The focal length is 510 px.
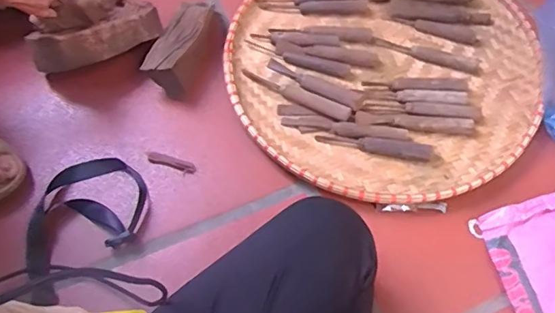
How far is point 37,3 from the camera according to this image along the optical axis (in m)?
0.680

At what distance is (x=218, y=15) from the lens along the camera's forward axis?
863 mm

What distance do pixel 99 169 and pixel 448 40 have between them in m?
0.603

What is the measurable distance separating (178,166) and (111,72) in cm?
20.6

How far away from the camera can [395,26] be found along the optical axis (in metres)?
0.880

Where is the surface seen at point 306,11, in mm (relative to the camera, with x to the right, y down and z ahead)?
(51, -252, 889)

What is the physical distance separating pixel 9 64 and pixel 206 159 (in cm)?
36.5

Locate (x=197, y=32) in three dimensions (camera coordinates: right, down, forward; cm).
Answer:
(-12.6, -19.4, 80.0)

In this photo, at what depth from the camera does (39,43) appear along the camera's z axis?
733 mm

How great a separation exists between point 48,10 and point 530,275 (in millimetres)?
748

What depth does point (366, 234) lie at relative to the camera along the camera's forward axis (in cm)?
56.4

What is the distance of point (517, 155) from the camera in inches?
29.16

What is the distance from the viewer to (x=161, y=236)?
704 millimetres

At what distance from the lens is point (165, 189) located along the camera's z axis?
2.421ft

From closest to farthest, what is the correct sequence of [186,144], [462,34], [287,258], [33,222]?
[287,258] → [33,222] → [186,144] → [462,34]

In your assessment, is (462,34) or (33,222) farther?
(462,34)

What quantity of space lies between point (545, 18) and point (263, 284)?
0.537 m

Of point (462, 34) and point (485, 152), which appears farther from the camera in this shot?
point (462, 34)

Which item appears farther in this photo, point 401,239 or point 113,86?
point 113,86

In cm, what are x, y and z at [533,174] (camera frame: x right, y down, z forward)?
(37.6, 2.7, 75.4)

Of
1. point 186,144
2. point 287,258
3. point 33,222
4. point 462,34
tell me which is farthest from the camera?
point 462,34

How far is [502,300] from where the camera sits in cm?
67.4

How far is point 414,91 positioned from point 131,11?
0.450 meters
